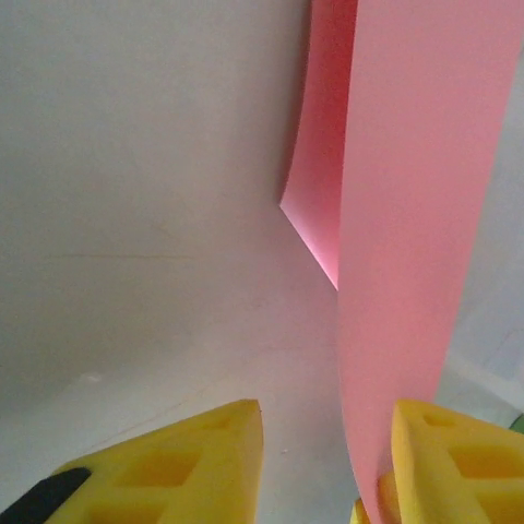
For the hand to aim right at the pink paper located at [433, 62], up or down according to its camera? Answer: To point right at the pink paper located at [433, 62], the image-frame shift for the gripper is up.
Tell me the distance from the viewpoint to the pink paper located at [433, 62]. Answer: The pink paper located at [433, 62] sits 130 millimeters from the camera.
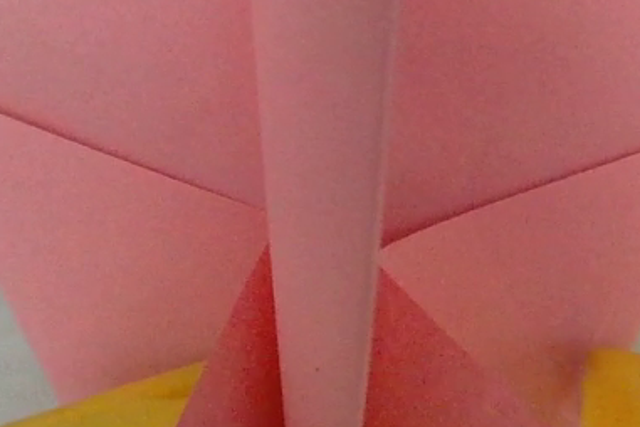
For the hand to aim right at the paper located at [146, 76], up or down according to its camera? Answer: To point right at the paper located at [146, 76], the image-frame shift for the gripper is up.
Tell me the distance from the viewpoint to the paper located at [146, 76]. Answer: The paper located at [146, 76] sits 87 millimeters from the camera.
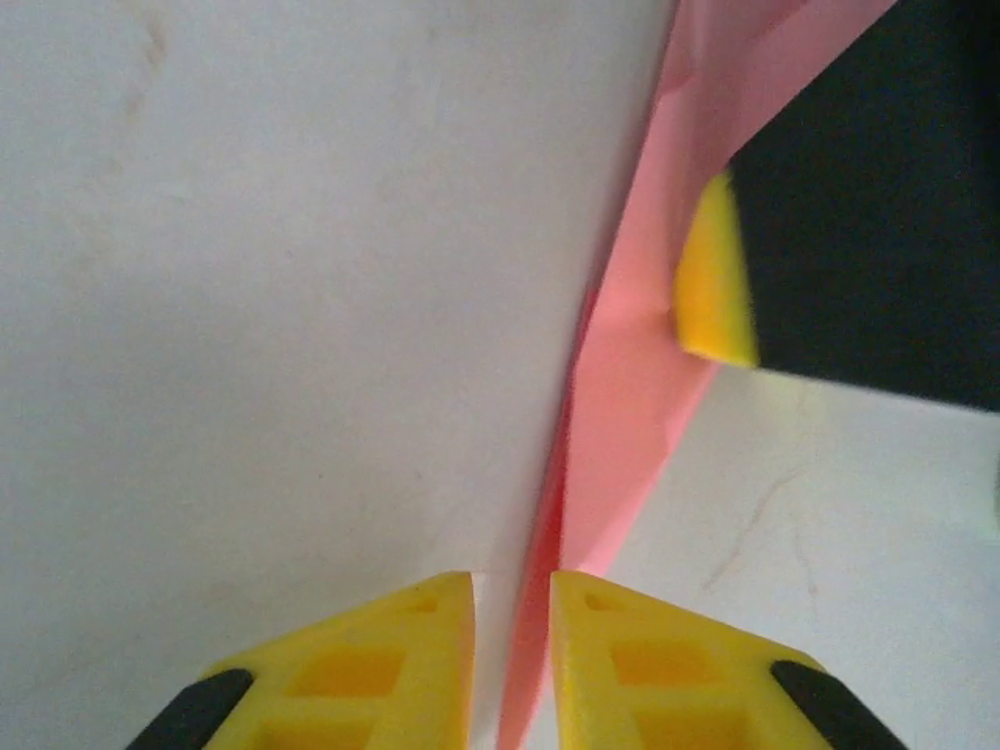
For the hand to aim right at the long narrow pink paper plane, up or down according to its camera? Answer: To point right at the long narrow pink paper plane, the image-frame shift for the gripper is up.
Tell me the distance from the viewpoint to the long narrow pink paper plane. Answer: The long narrow pink paper plane sits 146 millimeters from the camera.
